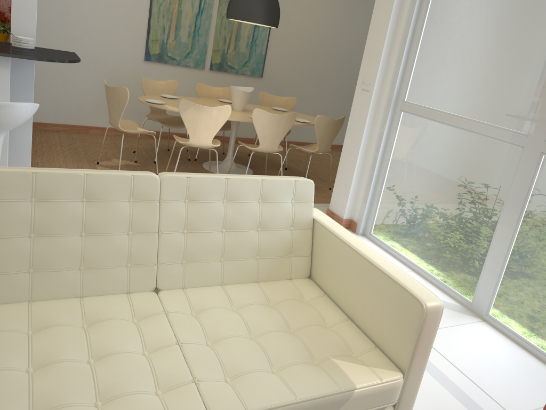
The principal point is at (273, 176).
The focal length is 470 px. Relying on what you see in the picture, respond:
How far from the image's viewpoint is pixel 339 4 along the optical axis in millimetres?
7171

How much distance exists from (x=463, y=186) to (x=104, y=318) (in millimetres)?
2645

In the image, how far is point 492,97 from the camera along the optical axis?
3.23 meters

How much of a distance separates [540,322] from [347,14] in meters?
5.59

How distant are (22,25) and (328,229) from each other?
2.66m

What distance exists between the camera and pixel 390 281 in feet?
6.19

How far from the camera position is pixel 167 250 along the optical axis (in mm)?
2031

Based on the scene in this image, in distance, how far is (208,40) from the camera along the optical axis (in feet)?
21.2

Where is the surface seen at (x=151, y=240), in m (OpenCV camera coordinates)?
(-0.51, 0.27, 2.00)

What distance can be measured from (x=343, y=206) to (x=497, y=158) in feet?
5.09

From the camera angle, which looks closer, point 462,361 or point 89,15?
point 462,361

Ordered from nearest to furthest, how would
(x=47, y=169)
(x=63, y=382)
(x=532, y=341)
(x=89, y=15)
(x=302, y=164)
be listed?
(x=63, y=382) → (x=47, y=169) → (x=532, y=341) → (x=89, y=15) → (x=302, y=164)

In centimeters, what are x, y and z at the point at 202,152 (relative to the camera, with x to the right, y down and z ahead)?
(-94, -32, 626)

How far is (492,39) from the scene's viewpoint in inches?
128

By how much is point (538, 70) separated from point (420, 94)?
3.23 ft

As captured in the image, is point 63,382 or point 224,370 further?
point 224,370

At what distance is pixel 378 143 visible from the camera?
415 centimetres

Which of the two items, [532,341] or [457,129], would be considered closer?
[532,341]

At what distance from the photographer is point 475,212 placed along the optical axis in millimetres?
3329

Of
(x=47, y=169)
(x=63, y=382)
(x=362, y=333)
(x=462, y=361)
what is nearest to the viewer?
(x=63, y=382)

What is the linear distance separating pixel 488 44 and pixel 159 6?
13.8ft

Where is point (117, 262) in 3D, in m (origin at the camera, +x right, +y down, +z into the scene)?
(-0.64, 0.35, 1.94)

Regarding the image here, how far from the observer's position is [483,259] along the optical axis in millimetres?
3261
